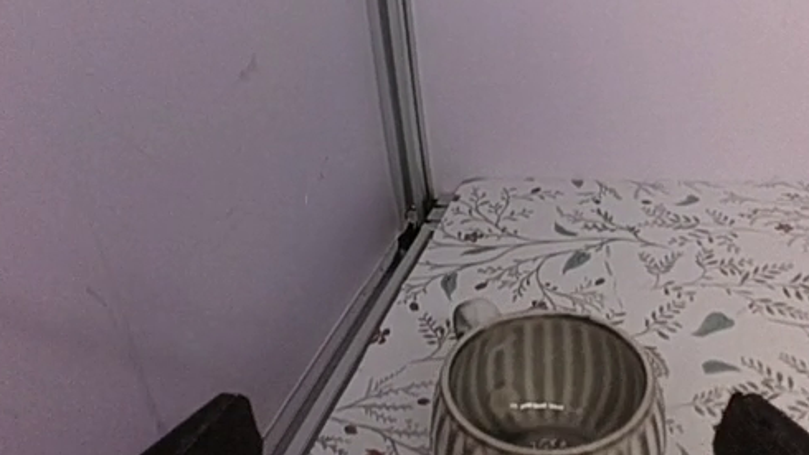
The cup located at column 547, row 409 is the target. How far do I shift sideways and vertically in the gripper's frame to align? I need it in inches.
right: 1.2 in, down: 5.6 in
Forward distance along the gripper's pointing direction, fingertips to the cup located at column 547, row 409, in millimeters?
116 mm
